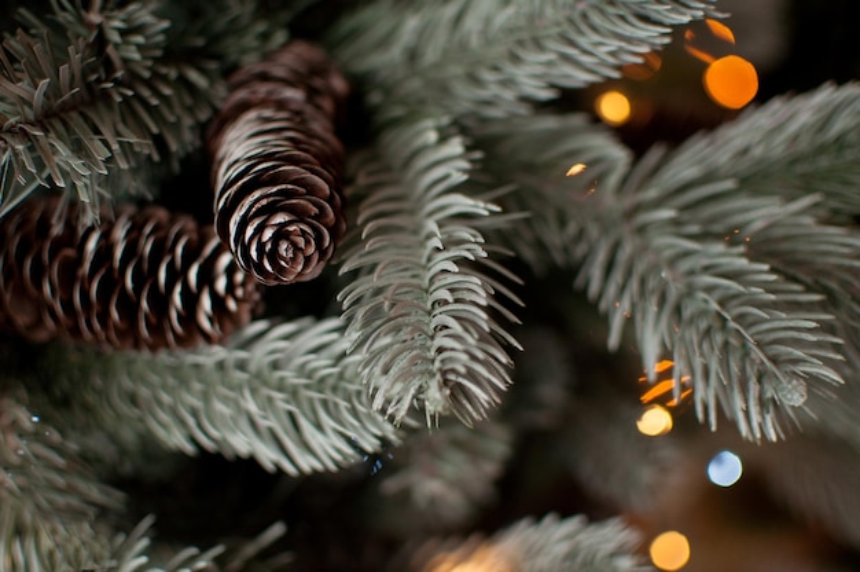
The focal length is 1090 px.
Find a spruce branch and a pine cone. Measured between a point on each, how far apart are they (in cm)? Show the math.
Spruce branch: at (697, 266), depth ≈ 32.9 cm
Pine cone: at (279, 165), depth ≈ 30.6 cm
Difference in the image plane ≈ 12.6 cm
Depth difference = 32.9 - 30.6 = 2.3 cm
Distance = √(difference in the image plane² + depth difference²) = √(12.6² + 2.3²) = 12.8 cm
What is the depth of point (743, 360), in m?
0.31
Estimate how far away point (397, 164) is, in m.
0.35
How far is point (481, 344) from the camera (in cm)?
29.2
